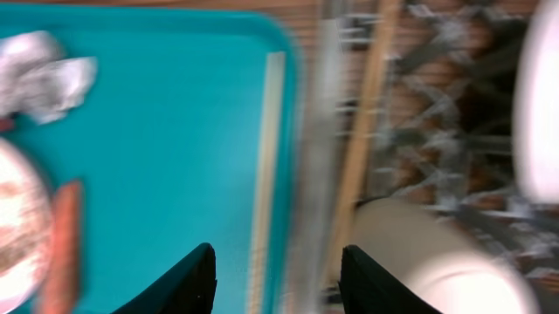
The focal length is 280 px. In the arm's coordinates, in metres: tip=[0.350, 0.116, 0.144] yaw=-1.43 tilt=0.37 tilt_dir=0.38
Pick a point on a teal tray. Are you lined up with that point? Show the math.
Teal tray: at (158, 140)
Spot straight below the gripper: (293, 185)
Offset right in the picture ≈ -0.121 m
Offset up in the picture ≈ 0.036 m
Picture right, in the arm's axes = (cos(yaw), sin(yaw)) = (cos(-1.43), sin(-1.43)) = (0.140, -0.990)
Picture up, in the arm's axes = (-sin(yaw), cos(yaw)) = (0.990, 0.140)
Move = offset right × picture right + offset up × picture up = -0.121 × (0.140, -0.990) + 0.036 × (0.990, 0.140) = (0.019, 0.125) m
Goal = tip + move = (0.350, 0.116) + (0.019, 0.125) = (0.369, 0.241) m
Length of the move = √(0.019² + 0.125²) = 0.126 m
Lined up (within 0.02 m)? 0.126 ≥ 0.02, so no
